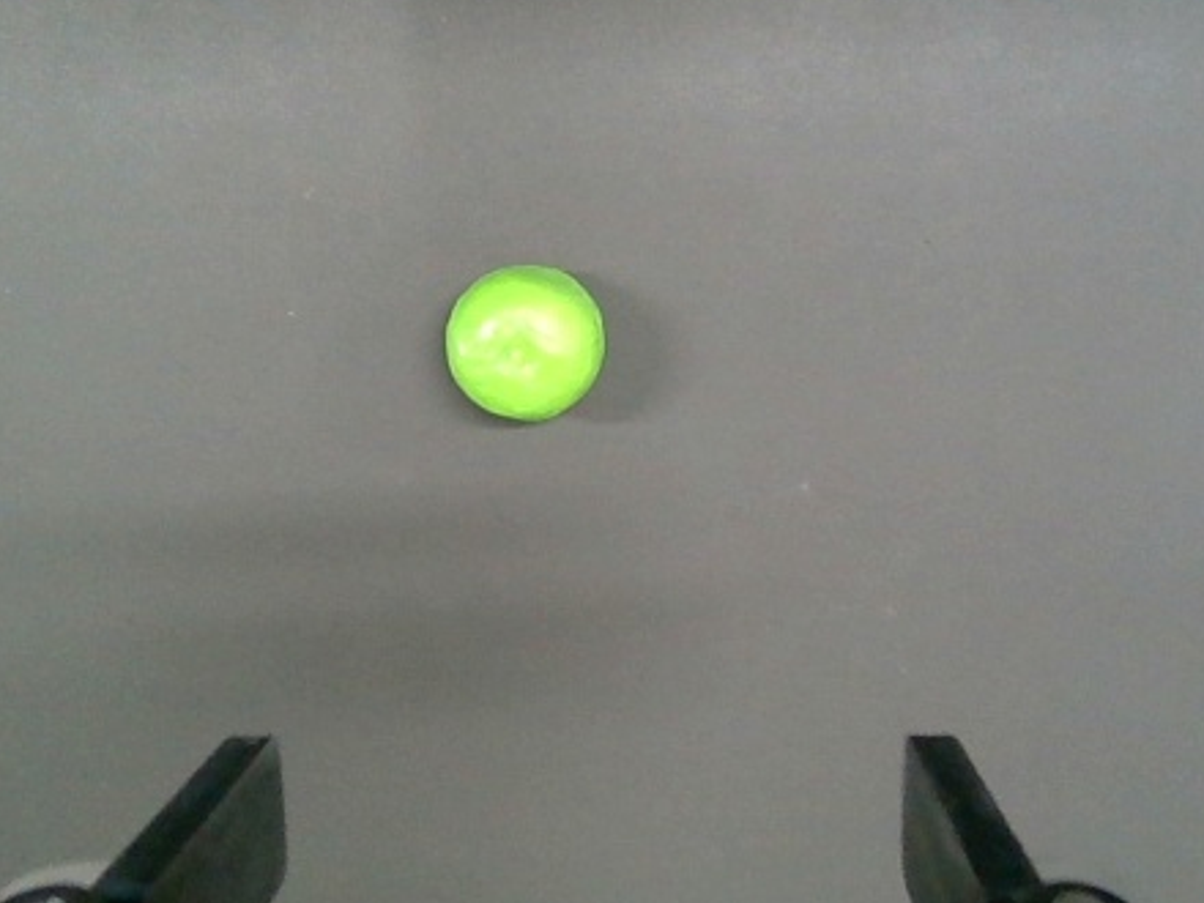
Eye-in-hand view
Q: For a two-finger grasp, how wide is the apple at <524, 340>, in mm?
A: 78 millimeters
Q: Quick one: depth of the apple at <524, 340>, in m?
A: 0.499 meters
